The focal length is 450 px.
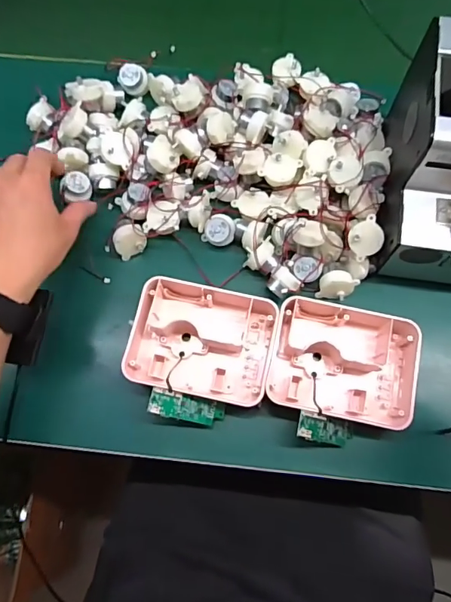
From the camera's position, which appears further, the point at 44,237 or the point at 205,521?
the point at 205,521

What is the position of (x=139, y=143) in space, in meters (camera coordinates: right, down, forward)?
(-0.090, -0.165, 0.475)

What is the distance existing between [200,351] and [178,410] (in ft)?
0.20

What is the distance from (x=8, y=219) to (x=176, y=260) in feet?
0.55

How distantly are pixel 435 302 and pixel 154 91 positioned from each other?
0.38 m

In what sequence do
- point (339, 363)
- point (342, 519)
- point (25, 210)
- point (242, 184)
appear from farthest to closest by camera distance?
point (342, 519)
point (242, 184)
point (339, 363)
point (25, 210)

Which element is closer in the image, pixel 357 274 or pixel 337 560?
pixel 357 274

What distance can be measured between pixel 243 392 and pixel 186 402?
0.183ft

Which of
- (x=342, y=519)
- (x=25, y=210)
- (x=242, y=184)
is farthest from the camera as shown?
(x=342, y=519)

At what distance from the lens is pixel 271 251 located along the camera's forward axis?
17.41 inches

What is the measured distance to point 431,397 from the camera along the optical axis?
0.43 meters

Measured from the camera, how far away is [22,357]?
1.306ft

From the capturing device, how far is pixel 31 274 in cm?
37.5

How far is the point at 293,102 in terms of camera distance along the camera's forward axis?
514 mm

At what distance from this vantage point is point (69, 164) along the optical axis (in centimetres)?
46.9

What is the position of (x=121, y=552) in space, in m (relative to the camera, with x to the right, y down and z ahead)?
(-0.107, 0.258, 0.467)

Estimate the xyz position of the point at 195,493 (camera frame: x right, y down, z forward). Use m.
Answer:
(-0.034, 0.220, 0.517)

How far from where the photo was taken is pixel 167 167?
0.46 meters

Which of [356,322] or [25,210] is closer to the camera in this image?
[25,210]

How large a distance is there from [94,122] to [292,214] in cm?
23.2

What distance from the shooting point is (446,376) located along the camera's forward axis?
16.94 inches

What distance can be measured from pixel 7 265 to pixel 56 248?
4.9cm

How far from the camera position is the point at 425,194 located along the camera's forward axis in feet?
1.28
